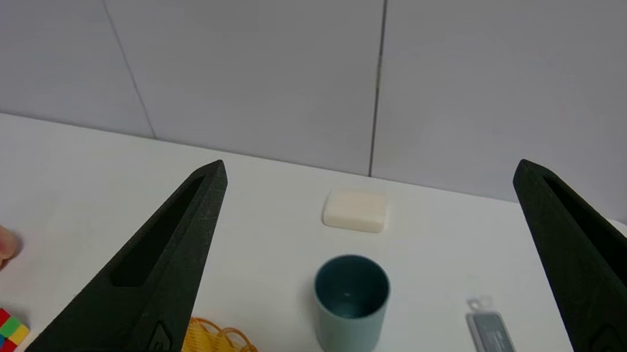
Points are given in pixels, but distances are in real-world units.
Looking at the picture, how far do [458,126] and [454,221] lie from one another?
0.137 m

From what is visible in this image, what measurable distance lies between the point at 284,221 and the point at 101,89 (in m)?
0.406

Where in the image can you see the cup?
[351,308]

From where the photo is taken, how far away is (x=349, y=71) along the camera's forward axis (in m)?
0.510

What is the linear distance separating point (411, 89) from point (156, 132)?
1.517 ft

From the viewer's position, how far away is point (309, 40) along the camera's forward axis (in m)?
0.499

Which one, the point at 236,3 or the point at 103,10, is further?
the point at 103,10

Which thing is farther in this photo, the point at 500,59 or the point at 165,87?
the point at 165,87

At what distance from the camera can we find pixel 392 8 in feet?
1.448

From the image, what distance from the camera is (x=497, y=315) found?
41.8cm

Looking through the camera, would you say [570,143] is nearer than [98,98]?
Yes

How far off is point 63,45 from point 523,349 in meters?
0.785

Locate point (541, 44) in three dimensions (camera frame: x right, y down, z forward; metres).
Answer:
(0.257, -0.148, 0.414)

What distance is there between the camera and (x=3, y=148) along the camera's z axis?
2.312 ft

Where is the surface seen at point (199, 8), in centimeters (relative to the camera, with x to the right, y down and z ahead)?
(-15.1, -22.4, 52.1)

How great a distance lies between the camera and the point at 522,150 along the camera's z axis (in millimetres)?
503

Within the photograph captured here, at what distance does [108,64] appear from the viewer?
2.072ft

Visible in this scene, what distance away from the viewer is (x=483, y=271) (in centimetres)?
47.2
